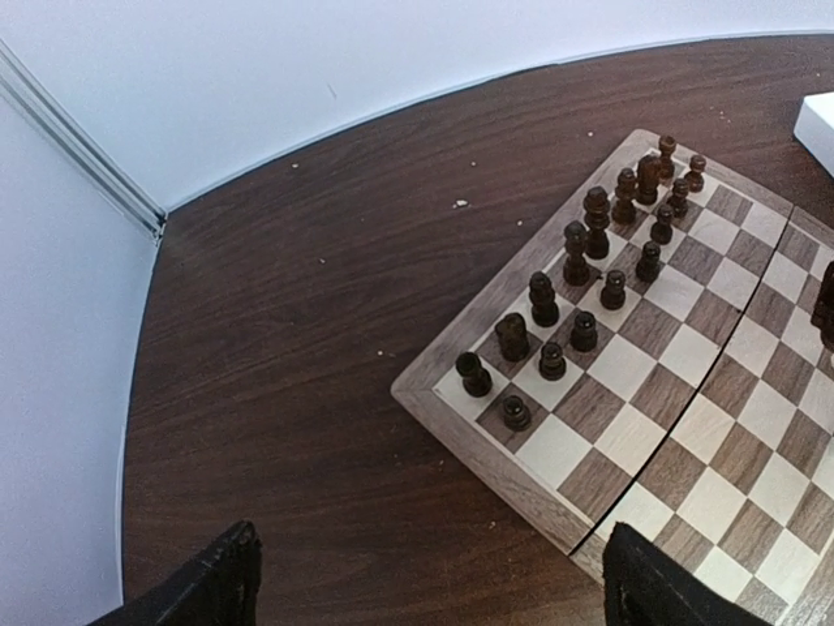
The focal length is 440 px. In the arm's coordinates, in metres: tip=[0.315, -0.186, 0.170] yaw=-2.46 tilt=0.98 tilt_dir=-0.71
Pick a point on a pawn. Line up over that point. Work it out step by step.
Pawn: at (551, 364)
Spot straight below the gripper: (504, 554)
Offset right in the image ~ 0.034 m
Offset up in the image ~ 0.095 m
Image right, in the arm's axes = (cos(yaw), sin(yaw)) = (cos(-2.46), sin(-2.46)) = (-0.777, -0.630)
Image up, in the arm's axes = (-sin(yaw), cos(yaw)) = (0.630, -0.777)
Move = offset right * image right + offset up * image up = 0.034 * (-0.777, -0.630) + 0.095 * (0.630, -0.777) = (0.033, -0.095) m
Target = tip + move = (0.315, -0.186) + (0.033, -0.095) = (0.348, -0.281) m
Distance to move = sqrt(0.033**2 + (-0.095)**2) = 0.101 m
Lined up to begin with (within 0.02 m)? 0.101 >= 0.02, so no
